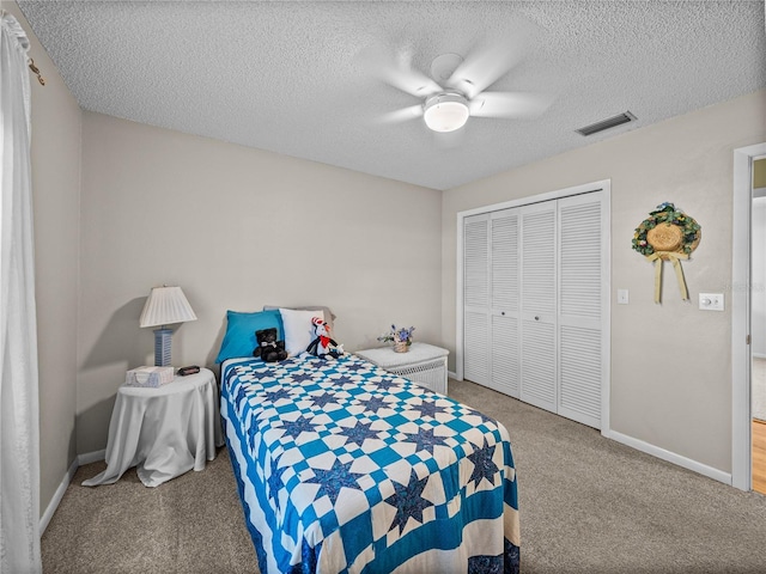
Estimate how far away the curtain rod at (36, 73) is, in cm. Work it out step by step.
Endpoints: (28, 59), (44, 86)
Physical size ~ 14.0 cm
Apparent size = sqrt((44 - 28)**2 + (86 - 59)**2) = 31 px
Focal length ~ 330 px
Distance from the camera = focal length * physical size / apparent size = 330 * 14.0 / 31 = 149.0 cm
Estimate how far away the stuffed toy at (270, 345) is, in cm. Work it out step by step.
Endpoints: (270, 328), (270, 362)
Physical size ~ 27.4 cm
Apparent size = 362 - 328 = 34 px
Distance from the camera = focal length * physical size / apparent size = 330 * 27.4 / 34 = 265.9 cm
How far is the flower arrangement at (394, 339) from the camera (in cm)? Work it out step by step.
Endpoints: (377, 338), (412, 338)
Physical size ~ 37.5 cm
Apparent size = 412 - 377 = 35 px
Distance from the camera = focal length * physical size / apparent size = 330 * 37.5 / 35 = 353.6 cm
